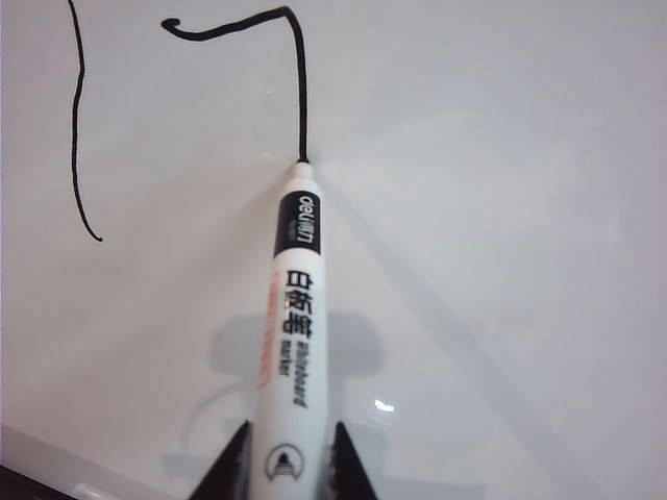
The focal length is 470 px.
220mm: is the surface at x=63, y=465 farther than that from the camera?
yes
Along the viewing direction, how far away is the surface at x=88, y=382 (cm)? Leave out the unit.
34.5
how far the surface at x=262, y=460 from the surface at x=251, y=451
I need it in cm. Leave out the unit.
0.7
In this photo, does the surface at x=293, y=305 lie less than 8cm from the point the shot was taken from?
no
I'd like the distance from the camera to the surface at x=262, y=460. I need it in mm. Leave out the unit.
86
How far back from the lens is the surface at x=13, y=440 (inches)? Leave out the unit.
16.3
